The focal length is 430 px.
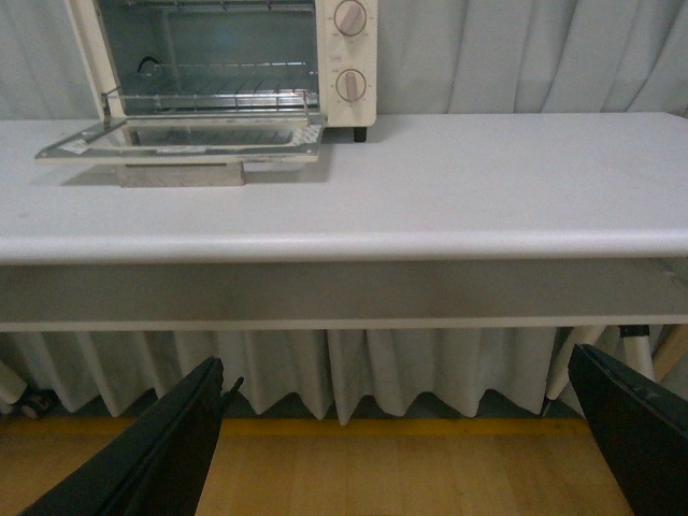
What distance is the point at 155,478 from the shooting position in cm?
7.1

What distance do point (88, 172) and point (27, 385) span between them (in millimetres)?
799

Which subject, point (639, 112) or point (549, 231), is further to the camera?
point (639, 112)

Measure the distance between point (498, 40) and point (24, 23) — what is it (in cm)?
69.9

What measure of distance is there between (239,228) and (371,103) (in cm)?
29.1

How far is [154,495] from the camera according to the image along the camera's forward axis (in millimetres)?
71

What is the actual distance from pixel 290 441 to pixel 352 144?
66.7 cm

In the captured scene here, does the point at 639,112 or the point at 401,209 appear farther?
the point at 639,112

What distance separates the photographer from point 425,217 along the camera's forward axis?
0.382m

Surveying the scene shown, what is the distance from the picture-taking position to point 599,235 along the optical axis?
1.243ft

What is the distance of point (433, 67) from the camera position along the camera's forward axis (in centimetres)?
67.2

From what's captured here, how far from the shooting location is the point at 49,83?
0.677 meters

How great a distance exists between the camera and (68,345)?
3.078 ft

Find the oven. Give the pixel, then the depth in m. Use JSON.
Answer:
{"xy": [344, 58], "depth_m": 0.518}

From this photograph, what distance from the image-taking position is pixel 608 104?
0.705 m

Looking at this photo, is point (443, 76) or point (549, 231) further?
point (443, 76)

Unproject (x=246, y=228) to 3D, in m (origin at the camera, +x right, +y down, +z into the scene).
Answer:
(-0.084, -0.030, 0.369)

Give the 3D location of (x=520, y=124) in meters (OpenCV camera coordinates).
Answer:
(0.286, -0.226, 0.692)
